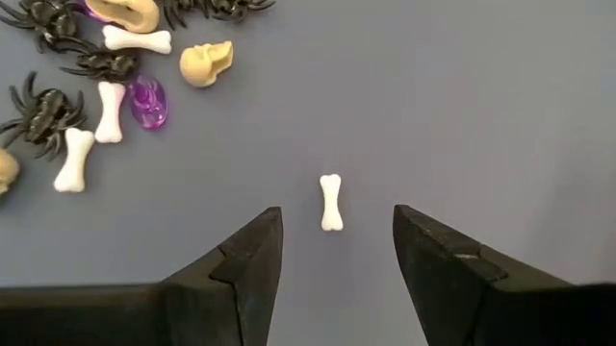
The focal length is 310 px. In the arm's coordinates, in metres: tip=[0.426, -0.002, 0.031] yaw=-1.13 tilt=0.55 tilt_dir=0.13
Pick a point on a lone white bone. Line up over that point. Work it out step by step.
Lone white bone: pixel (331, 201)
Spot straight below the gripper: (318, 227)
Error right in the picture ≈ 0.006 m
Error up in the picture ≈ 0.012 m
Picture right, in the arm's axes = (cos(yaw), sin(yaw)) = (cos(-1.13), sin(-1.13)) = (0.427, -0.904)
Picture up, in the arm's axes = (-sin(yaw), cos(yaw)) = (0.904, 0.427)
Move = error right × picture right + error up × picture up = 0.006 × (0.427, -0.904) + 0.012 × (0.904, 0.427) = (0.013, 0.000) m
New position = tip + move = (0.426, -0.002) + (0.013, 0.000) = (0.439, -0.002) m
Distance to move = √(0.013² + 0.000²) = 0.013 m
Lined up before moving (within 0.02 m)? 0.013 < 0.02, so yes
